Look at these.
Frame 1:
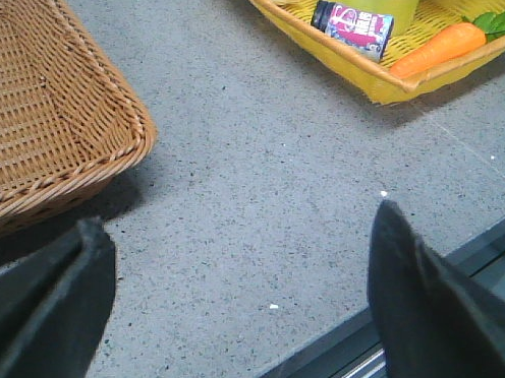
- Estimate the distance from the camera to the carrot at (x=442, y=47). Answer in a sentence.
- The carrot at (x=442, y=47) lies at roughly 0.482 meters from the camera.
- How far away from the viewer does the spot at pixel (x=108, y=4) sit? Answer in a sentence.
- The spot at pixel (x=108, y=4) is at a depth of 0.561 meters.
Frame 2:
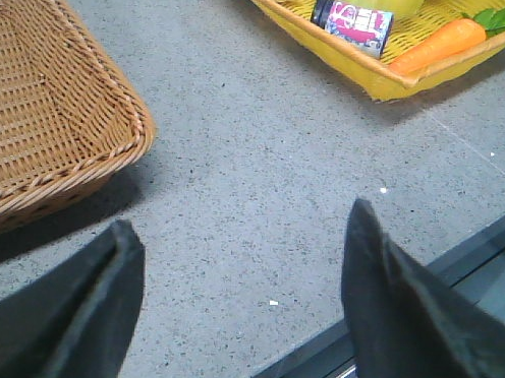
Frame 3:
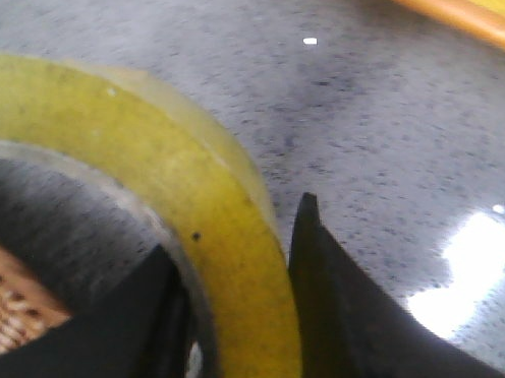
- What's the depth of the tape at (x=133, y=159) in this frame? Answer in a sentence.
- The picture puts the tape at (x=133, y=159) at a depth of 0.087 meters.
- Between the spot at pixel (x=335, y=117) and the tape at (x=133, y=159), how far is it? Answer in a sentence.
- Taking depth into account, the tape at (x=133, y=159) and the spot at pixel (x=335, y=117) are 0.172 meters apart.
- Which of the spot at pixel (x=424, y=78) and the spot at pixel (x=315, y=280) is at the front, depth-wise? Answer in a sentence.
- Of the spot at pixel (x=315, y=280) and the spot at pixel (x=424, y=78), the one nearer the lens is the spot at pixel (x=315, y=280).
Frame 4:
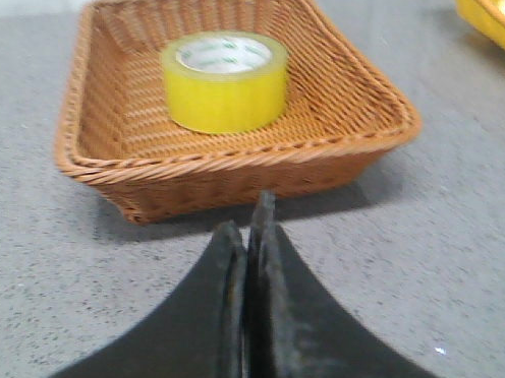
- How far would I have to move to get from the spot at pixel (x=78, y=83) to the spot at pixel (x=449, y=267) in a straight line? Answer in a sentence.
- The straight-line distance between the spot at pixel (x=78, y=83) and the spot at pixel (x=449, y=267) is 0.297 meters.
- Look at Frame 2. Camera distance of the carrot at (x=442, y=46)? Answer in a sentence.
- The estimated depth of the carrot at (x=442, y=46) from the camera is 0.480 meters.
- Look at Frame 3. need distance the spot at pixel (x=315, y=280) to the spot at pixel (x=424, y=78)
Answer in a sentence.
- Measured point to point, the spot at pixel (x=315, y=280) and the spot at pixel (x=424, y=78) are 0.168 meters apart.
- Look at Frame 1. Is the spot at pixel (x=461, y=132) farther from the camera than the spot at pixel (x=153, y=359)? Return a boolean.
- true
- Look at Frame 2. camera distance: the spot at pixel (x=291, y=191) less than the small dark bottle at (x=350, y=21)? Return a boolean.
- true
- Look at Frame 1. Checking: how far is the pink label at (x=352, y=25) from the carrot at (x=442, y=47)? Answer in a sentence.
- The distance from the pink label at (x=352, y=25) to the carrot at (x=442, y=47) is 0.090 meters.
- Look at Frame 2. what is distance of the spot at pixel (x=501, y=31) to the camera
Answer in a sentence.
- The spot at pixel (x=501, y=31) appears at a camera distance of 0.513 meters.
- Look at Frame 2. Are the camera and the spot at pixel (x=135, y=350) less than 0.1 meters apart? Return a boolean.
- false
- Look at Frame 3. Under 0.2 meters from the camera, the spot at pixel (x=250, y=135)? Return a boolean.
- false
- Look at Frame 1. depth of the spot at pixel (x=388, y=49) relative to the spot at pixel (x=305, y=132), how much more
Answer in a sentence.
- Seen from the camera, the spot at pixel (x=388, y=49) lies further off than the spot at pixel (x=305, y=132) by about 0.088 meters.
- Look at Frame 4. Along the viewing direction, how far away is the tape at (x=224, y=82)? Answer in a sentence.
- The distance from the camera to the tape at (x=224, y=82) comes out to 0.388 meters.
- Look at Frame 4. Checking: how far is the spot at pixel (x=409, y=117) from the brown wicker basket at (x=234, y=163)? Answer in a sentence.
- From the spot at pixel (x=409, y=117) to the brown wicker basket at (x=234, y=163) it is 0.128 meters.
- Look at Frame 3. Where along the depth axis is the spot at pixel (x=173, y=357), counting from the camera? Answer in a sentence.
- The spot at pixel (x=173, y=357) is at a depth of 0.091 meters.
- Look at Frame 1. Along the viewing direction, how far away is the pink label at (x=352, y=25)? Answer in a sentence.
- From the look of it, the pink label at (x=352, y=25) is 0.481 meters from the camera.
